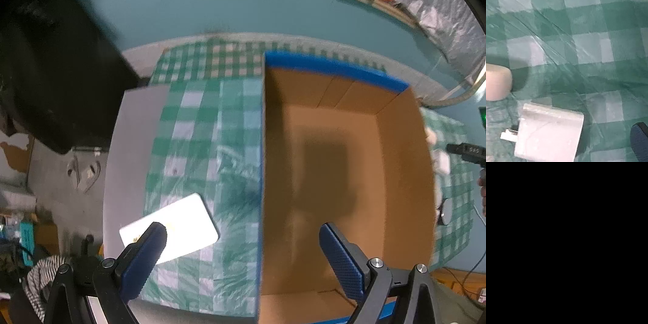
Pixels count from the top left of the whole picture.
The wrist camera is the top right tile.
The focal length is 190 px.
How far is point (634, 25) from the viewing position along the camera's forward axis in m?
0.17

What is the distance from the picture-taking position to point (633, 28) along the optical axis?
0.573 ft

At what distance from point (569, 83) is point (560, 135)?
50 mm

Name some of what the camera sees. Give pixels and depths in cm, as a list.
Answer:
- white plug adapter [550,137]: 14.5 cm

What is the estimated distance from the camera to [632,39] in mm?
175

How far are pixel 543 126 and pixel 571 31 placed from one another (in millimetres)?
91

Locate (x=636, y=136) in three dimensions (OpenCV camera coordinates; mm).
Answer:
(43, 34, 108)

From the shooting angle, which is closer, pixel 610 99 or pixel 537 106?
pixel 537 106

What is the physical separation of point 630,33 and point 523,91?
0.382 ft

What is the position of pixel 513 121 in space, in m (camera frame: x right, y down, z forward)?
(-0.050, 0.039, 0.172)

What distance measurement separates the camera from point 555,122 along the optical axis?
5.73 inches

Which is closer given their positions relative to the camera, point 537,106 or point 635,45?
point 537,106

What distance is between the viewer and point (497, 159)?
0.17 meters

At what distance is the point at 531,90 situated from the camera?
0.566ft

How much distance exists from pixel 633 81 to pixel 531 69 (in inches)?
3.85

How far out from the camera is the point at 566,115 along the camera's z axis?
0.15 m

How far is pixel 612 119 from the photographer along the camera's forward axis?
0.566 ft
